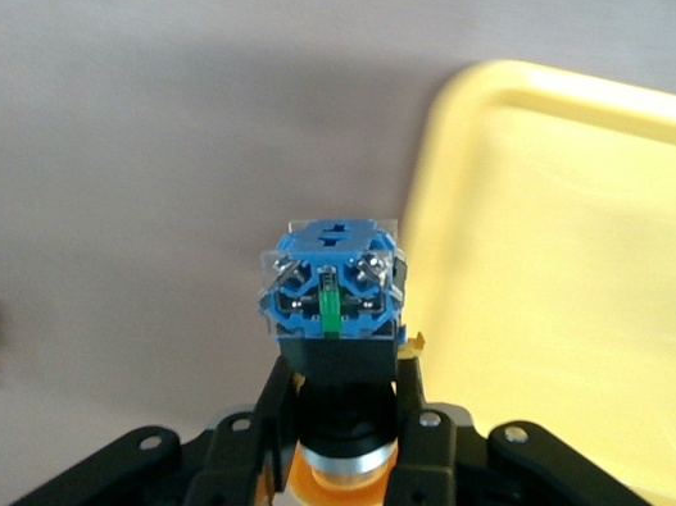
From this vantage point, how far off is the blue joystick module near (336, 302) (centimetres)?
Along the camera's viewing axis, the blue joystick module near (336, 302) is 11.9 cm out.
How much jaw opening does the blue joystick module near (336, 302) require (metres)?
The estimated width of the blue joystick module near (336, 302) is 0.035 m.
